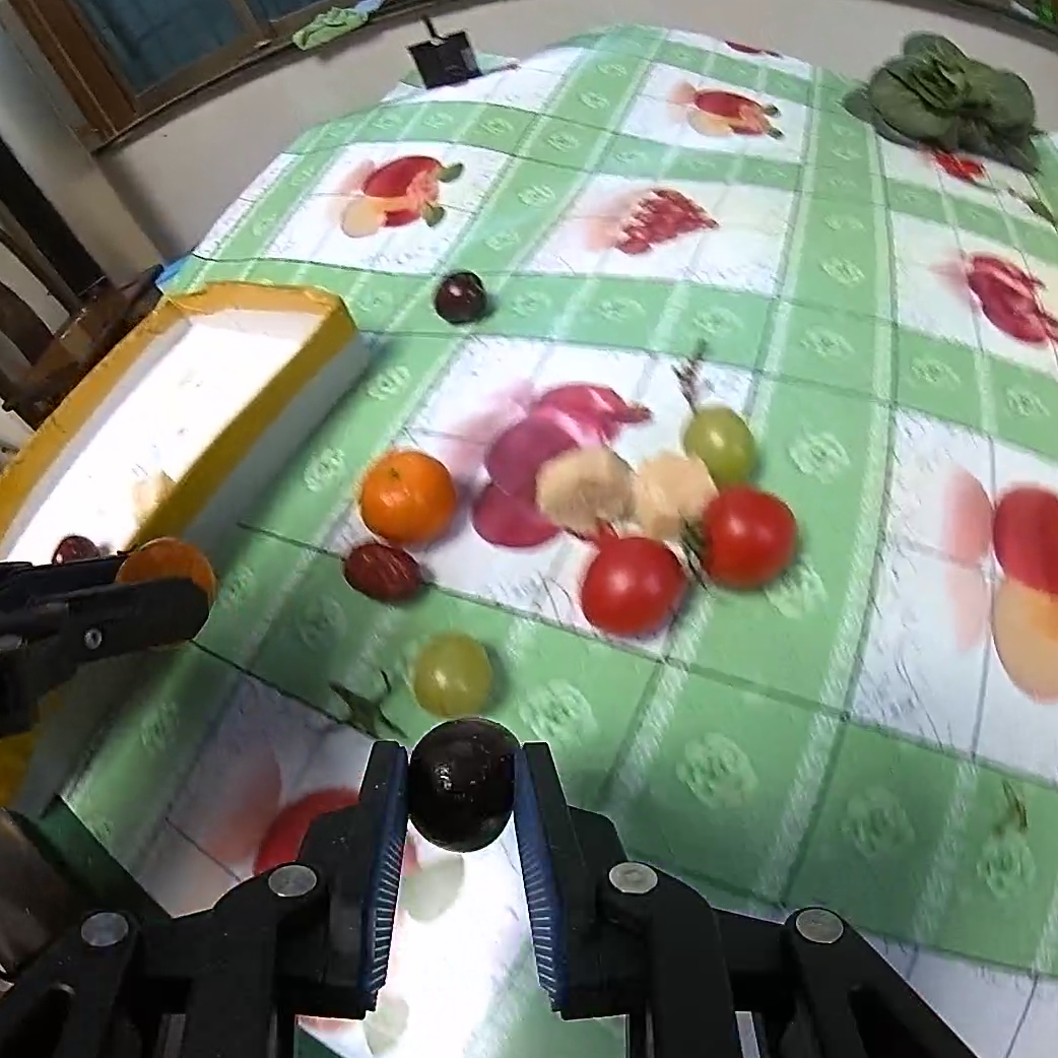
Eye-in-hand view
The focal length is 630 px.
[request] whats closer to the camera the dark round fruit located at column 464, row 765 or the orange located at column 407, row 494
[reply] dark round fruit
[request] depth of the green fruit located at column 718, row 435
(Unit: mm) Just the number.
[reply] 196
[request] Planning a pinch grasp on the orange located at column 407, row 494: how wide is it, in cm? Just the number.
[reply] 3.5
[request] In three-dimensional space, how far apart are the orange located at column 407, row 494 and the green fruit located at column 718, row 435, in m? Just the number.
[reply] 0.111
